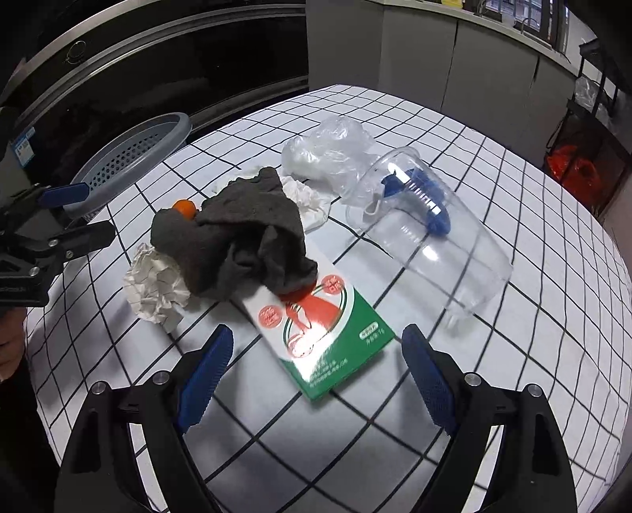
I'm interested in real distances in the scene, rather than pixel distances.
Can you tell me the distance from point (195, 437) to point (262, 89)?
0.810 meters

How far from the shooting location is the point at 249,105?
591 millimetres

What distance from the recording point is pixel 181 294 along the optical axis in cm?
12.5

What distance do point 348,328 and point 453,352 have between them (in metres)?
0.074

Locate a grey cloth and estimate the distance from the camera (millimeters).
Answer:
(245, 233), 107 millimeters

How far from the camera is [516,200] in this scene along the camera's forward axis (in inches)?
8.02

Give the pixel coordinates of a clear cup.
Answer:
(430, 237)

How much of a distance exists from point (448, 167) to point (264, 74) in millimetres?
645

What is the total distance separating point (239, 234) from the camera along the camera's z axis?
0.107 meters

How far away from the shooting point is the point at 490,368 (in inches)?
4.53

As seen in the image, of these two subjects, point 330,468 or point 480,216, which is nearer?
point 330,468

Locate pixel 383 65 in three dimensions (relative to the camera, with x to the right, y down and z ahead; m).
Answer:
(0.321, -0.991, 0.832)

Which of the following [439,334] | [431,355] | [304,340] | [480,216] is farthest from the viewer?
[480,216]

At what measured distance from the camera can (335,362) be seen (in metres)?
0.100

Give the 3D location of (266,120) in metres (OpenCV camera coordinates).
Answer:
(-0.073, -0.215, 0.297)

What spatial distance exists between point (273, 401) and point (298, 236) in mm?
85

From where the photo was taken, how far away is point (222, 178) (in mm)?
219

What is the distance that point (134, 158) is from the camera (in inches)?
14.55

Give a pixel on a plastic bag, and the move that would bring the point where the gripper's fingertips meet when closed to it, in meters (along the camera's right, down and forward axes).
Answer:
(328, 152), offset (0.008, -0.133, 0.055)

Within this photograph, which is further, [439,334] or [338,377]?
[439,334]
